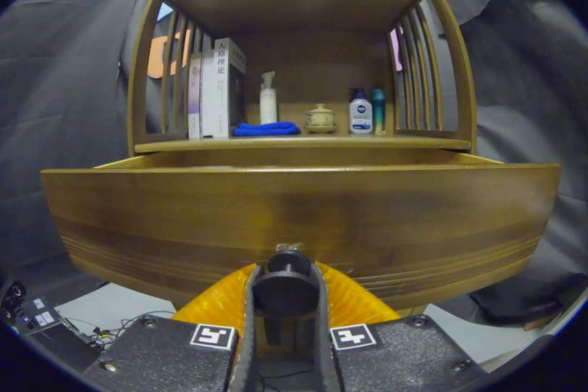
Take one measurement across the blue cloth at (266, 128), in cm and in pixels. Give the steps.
True size ≈ 14.2 cm
Edge pixels: (234, 130), (298, 128)
Size in pixels = √((298 − 234)² + (130 − 128)²) = 64 px
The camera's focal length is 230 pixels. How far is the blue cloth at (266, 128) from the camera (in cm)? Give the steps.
Depth = focal length × true size / size in pixels = 230 × 14.2 / 64 = 51.0 cm
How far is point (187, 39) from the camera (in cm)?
47.7
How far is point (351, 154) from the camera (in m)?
0.299
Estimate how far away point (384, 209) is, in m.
0.129
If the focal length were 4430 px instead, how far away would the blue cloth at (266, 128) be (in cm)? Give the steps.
Depth = focal length × true size / size in pixels = 4430 × 14.2 / 64 = 982.9 cm
